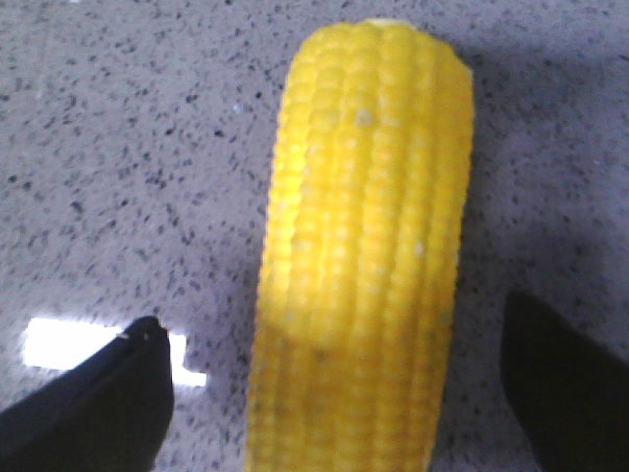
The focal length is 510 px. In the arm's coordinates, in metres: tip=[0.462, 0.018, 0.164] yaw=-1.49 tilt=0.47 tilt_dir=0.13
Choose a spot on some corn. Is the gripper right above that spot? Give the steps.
Corn: at (369, 182)
Going straight down, the gripper lands at: (343, 350)
Error right in the image: about 0.007 m
Error up in the image: about 0.038 m
Image right, in the arm's axes = (cos(yaw), sin(yaw)) = (cos(-1.49), sin(-1.49)) = (0.081, -0.997)
Image up, in the arm's axes = (-sin(yaw), cos(yaw)) = (0.997, 0.081)
Move = error right * image right + error up * image up = 0.007 * (0.081, -0.997) + 0.038 * (0.997, 0.081) = (0.038, -0.004) m
Target = tip + move = (0.462, 0.018) + (0.038, -0.004) = (0.500, 0.014) m
Distance to move = sqrt(0.038^2 + (-0.004)^2) = 0.038 m
Lined up (within 0.02 m)? 0.038 >= 0.02, so no
